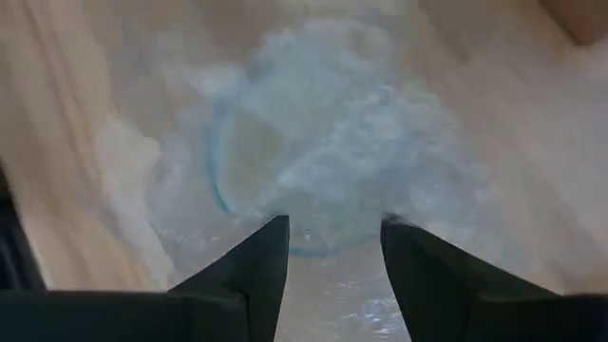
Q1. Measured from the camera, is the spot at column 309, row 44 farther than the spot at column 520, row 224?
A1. yes

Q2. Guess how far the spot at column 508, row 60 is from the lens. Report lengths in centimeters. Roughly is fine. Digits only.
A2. 26

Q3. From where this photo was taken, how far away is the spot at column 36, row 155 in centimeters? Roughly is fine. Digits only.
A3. 25

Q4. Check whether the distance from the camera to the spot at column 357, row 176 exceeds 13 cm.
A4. yes

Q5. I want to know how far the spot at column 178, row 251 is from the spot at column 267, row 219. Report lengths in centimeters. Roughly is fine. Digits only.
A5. 7

